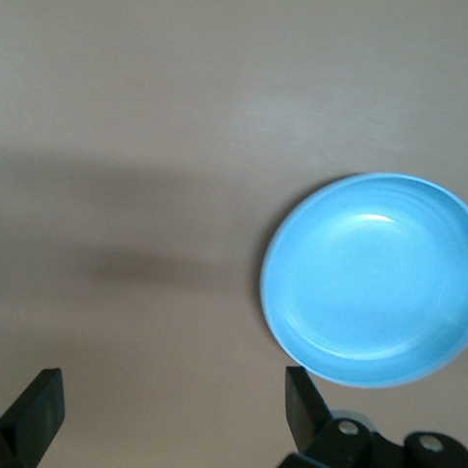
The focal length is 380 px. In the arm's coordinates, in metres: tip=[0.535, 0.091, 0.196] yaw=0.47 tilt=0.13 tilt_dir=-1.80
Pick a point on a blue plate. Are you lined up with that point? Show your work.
Blue plate: at (378, 275)
Where the gripper would land: (203, 255)
Offset right in the image ≈ 0.163 m
Offset up in the image ≈ -0.018 m
Image right, in the arm's axes = (cos(yaw), sin(yaw)) = (cos(0.47), sin(0.47)) = (0.892, 0.453)
Image up, in the arm's axes = (-sin(yaw), cos(yaw)) = (-0.453, 0.892)
Move = offset right * image right + offset up * image up = 0.163 * (0.892, 0.453) + (-0.018) * (-0.453, 0.892) = (0.154, 0.058) m
Goal = tip + move = (0.535, 0.091) + (0.154, 0.058) = (0.689, 0.149) m
Length of the move = sqrt(0.154^2 + 0.058^2) = 0.165 m
Lined up (within 0.02 m)? 0.165 >= 0.02, so no
